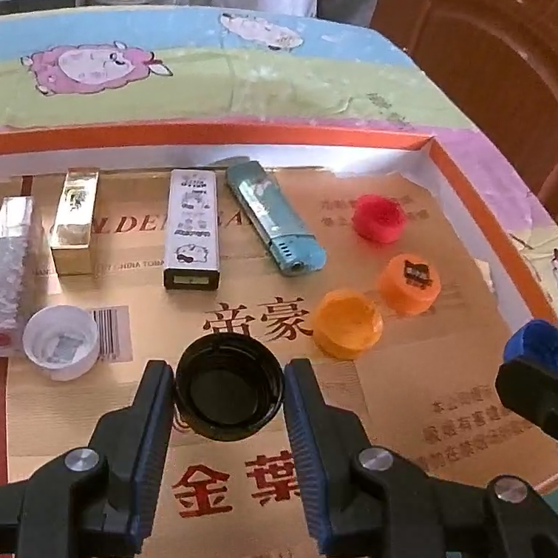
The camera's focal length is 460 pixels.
In terms of distance to the camera, between the cartoon-print cloth near (56, 67) and the white-and-black box the larger belongs to the cartoon-print cloth.
